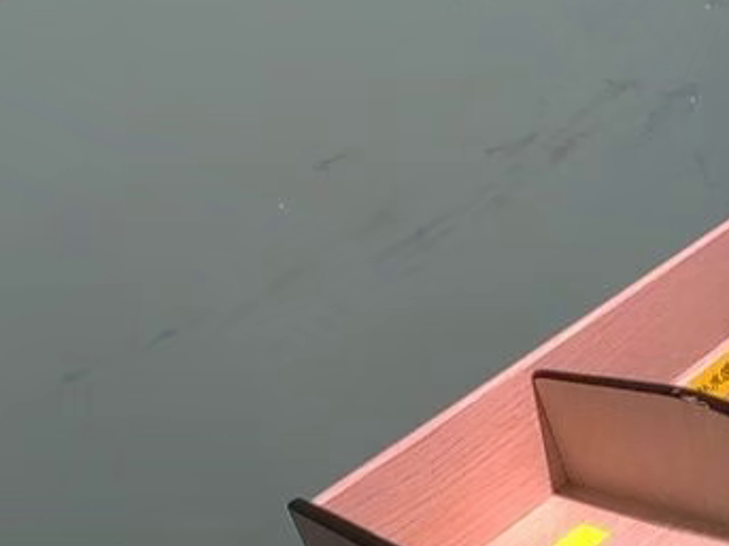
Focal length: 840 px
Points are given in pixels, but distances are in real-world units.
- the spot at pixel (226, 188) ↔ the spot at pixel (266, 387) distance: 4 inches
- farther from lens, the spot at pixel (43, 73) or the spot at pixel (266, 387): the spot at pixel (266, 387)
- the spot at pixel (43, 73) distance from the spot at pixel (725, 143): 16 inches
